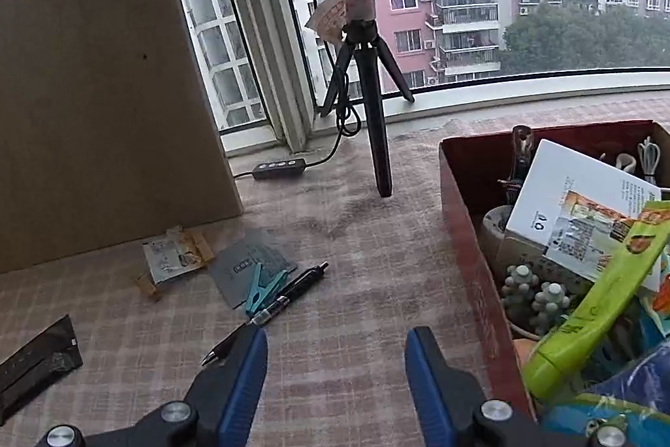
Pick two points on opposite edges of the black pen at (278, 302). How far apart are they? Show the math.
True size ≈ 14.3 cm
Endpoints: (205, 365), (326, 262)
Apparent size = √((326 - 205)² + (365 - 262)²) = 159 px
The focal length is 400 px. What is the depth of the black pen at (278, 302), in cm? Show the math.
Depth = focal length · true size / apparent size = 400 · 14.3 / 159 = 36.0 cm
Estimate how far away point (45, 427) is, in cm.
28.5
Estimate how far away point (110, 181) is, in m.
0.419
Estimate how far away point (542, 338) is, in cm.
21.5
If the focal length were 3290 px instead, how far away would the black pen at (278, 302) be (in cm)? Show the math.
Depth = focal length · true size / apparent size = 3290 · 14.3 / 159 = 295.9 cm
